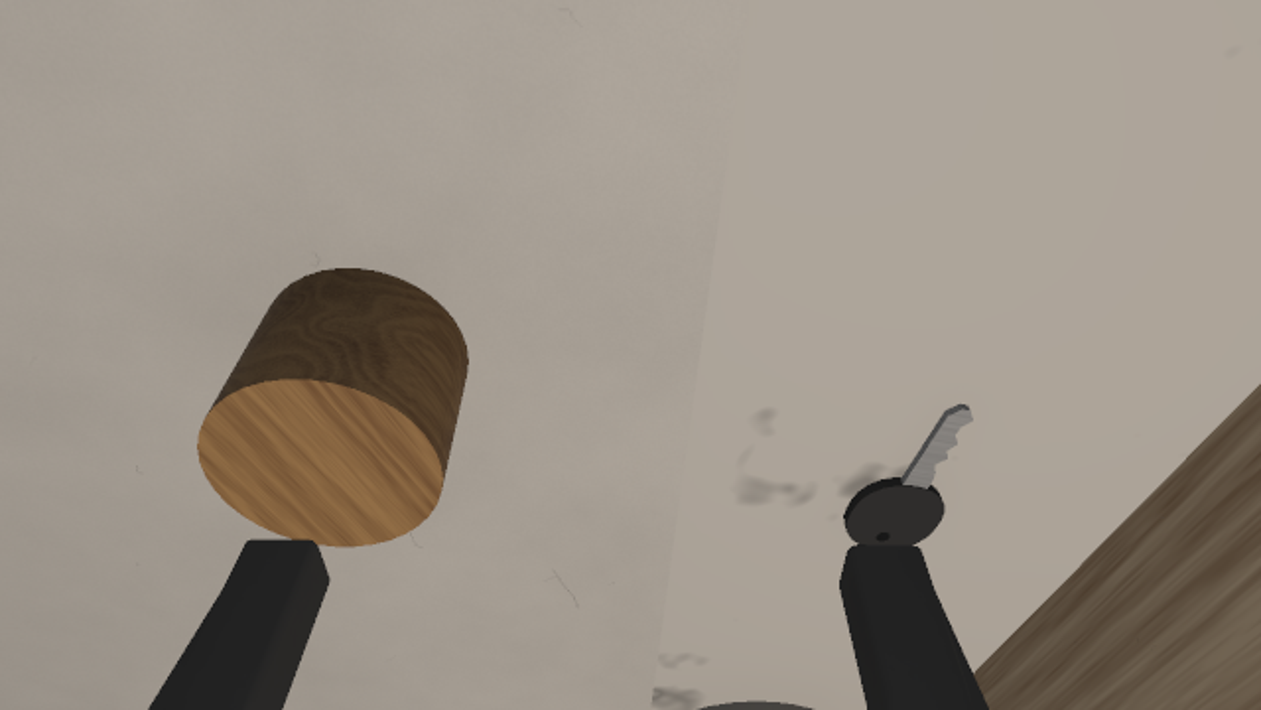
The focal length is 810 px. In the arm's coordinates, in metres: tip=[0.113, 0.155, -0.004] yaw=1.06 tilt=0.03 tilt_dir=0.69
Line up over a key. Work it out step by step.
Key: at (909, 494)
Spot straight below the gripper: (594, 214)
Offset right in the image ~ 0.084 m
Offset up in the image ~ -0.084 m
Image right, in the arm's axes = (cos(yaw), sin(yaw)) = (cos(1.06), sin(1.06)) = (0.489, 0.872)
Image up, in the arm's axes = (-sin(yaw), cos(yaw)) = (-0.872, 0.489)
Move = offset right * image right + offset up * image up = 0.084 * (0.489, 0.872) + (-0.084) * (-0.872, 0.489) = (0.114, 0.032) m
New position = tip + move = (0.113, 0.155) + (0.114, 0.032) = (0.227, 0.187) m
Distance to move = sqrt(0.114**2 + 0.032**2) = 0.118 m
Lined up already (within 0.02 m)? 0.118 >= 0.02, so no
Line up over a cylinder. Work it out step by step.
Cylinder: at (339, 411)
Spot straight below the gripper: (594, 214)
Offset right in the image ~ -0.047 m
Offset up in the image ~ -0.020 m
Image right, in the arm's axes = (cos(yaw), sin(yaw)) = (cos(1.06), sin(1.06)) = (0.489, 0.872)
Image up, in the arm's axes = (-sin(yaw), cos(yaw)) = (-0.872, 0.489)
Move = offset right * image right + offset up * image up = -0.047 * (0.489, 0.872) + (-0.020) * (-0.872, 0.489) = (-0.006, -0.051) m
New position = tip + move = (0.113, 0.155) + (-0.006, -0.051) = (0.107, 0.104) m
Distance to move = sqrt((-0.006)**2 + (-0.051)**2) = 0.051 m
Lined up already (within 0.02 m)? 0.051 >= 0.02, so no
